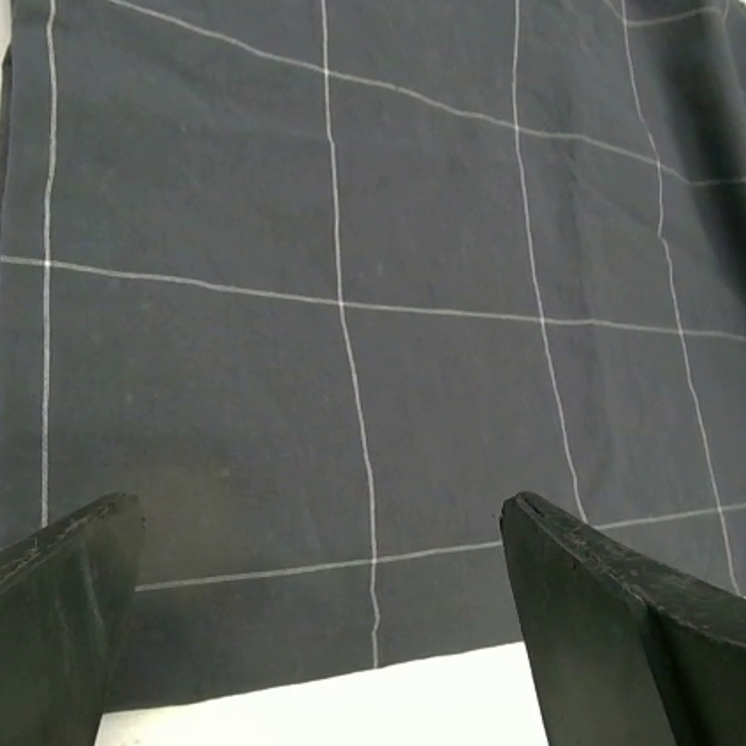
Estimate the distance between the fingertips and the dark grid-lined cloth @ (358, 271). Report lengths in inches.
4.6 inches.
